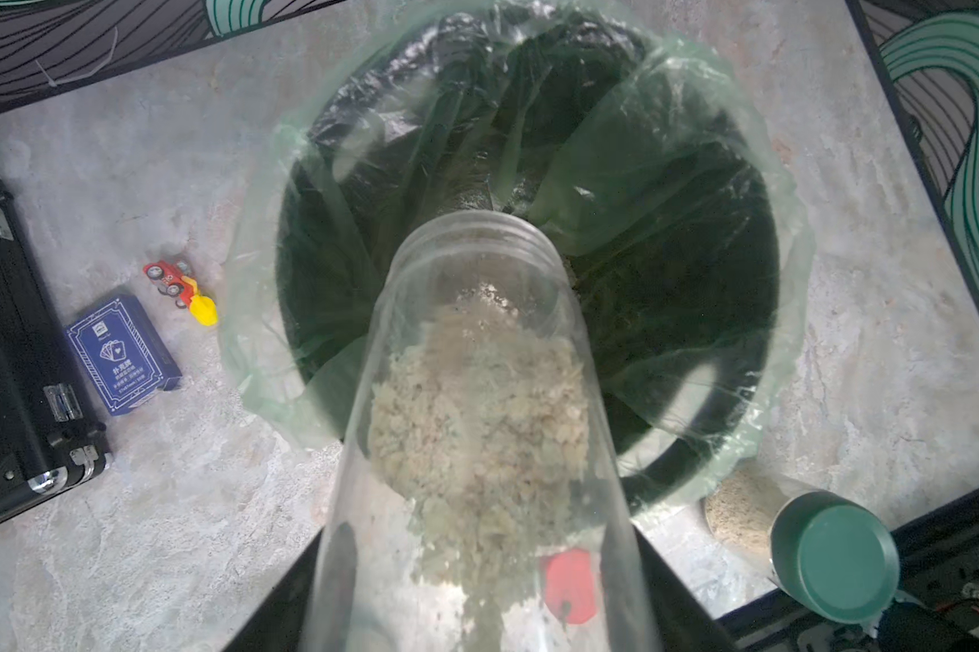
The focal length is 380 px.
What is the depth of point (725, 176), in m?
0.16
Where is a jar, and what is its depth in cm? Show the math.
Position in the image: (805, 534)
Opposite edges: (776, 583), (835, 495)
Size in the image = √((835 - 776)² + (583 - 495)²) = 106 px
Physical size ≈ 7.8 cm
Depth = focal length × physical size / size in the image = 380 × 7.8 / 106 = 28.0 cm
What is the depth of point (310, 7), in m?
0.42
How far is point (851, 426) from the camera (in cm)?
41.1
